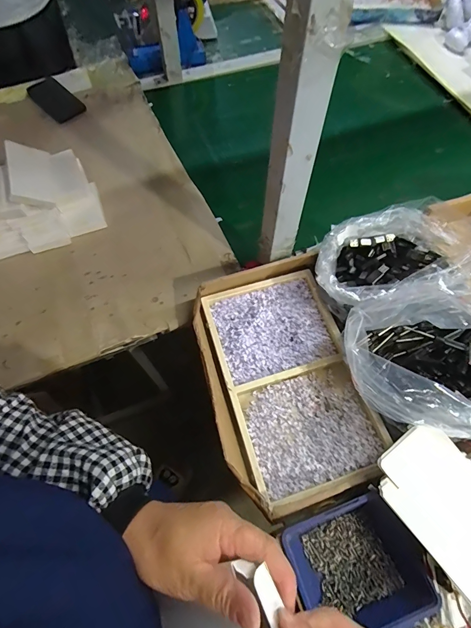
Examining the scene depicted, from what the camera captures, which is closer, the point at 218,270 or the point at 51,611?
the point at 51,611

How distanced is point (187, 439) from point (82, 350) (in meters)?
0.595

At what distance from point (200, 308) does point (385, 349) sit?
28.3 cm

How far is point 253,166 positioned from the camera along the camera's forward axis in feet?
2.314

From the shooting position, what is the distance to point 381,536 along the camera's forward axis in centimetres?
43.0

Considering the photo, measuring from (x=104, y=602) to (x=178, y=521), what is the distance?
0.059 meters

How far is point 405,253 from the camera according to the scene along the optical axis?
55.1 cm

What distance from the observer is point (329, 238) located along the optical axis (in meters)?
0.503

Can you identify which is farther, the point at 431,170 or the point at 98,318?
the point at 431,170

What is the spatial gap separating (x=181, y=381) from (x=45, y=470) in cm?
83.0

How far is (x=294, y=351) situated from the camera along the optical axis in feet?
1.773

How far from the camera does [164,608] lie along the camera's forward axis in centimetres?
26.7

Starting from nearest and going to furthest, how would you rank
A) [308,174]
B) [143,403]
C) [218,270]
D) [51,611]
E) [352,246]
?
1. [51,611]
2. [308,174]
3. [352,246]
4. [218,270]
5. [143,403]

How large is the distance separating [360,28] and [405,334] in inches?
38.90

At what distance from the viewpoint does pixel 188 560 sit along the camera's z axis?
0.730 ft

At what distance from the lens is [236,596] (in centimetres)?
20.7

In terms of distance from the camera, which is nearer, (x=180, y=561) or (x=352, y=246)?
(x=180, y=561)

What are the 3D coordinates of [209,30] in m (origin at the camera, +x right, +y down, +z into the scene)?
(-0.074, -0.811, 0.970)

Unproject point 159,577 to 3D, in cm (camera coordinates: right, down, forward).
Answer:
(-5.0, 17.3, 22.7)

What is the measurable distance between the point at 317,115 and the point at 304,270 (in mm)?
276

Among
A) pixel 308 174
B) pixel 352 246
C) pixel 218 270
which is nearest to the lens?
pixel 308 174

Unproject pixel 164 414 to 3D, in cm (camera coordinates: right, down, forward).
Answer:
(-22.1, 31.6, 107.7)

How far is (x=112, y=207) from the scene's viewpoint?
0.706 metres
